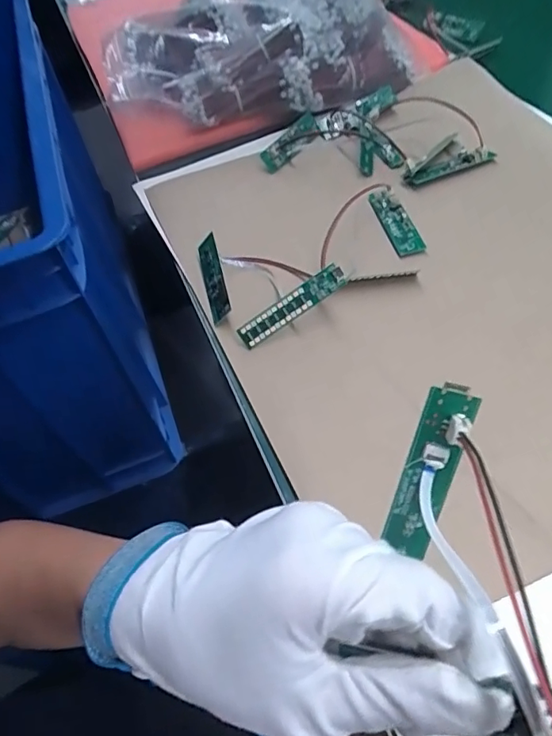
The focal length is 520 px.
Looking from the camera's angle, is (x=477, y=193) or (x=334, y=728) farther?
(x=477, y=193)

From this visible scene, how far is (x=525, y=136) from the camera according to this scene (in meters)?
0.465

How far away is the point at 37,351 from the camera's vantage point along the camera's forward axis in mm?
340

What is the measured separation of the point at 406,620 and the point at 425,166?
43.5 centimetres

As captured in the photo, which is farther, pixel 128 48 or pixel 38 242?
pixel 128 48

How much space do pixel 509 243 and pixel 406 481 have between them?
0.934 feet

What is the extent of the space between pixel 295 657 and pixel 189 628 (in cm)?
3.6

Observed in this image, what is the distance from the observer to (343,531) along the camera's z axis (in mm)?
161

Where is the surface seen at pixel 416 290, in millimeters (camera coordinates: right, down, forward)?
(102, -56, 379)

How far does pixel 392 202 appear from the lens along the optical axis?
17.48 inches

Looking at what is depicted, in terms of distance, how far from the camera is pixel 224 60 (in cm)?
52.0

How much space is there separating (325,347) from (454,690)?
0.244 metres

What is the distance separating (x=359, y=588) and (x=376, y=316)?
0.246 meters

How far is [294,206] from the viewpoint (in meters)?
0.558

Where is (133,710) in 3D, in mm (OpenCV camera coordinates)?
(-96, 232, 352)

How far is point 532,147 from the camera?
0.457 meters

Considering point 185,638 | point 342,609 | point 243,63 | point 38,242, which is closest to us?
point 342,609

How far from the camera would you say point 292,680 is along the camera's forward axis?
5.86 inches

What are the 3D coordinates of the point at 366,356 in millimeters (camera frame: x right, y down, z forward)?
(63, -8, 361)

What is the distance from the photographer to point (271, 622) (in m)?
0.147

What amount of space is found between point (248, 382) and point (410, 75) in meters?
0.405

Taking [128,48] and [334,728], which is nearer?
[334,728]

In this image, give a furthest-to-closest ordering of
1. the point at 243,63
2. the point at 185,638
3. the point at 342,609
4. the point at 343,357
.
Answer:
the point at 243,63, the point at 343,357, the point at 185,638, the point at 342,609
